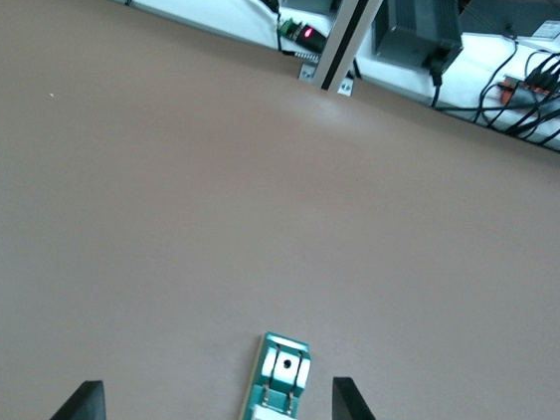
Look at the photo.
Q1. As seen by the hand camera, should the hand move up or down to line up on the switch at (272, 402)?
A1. down

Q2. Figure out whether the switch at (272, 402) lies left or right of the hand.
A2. right

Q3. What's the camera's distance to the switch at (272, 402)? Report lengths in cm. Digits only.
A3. 33.4

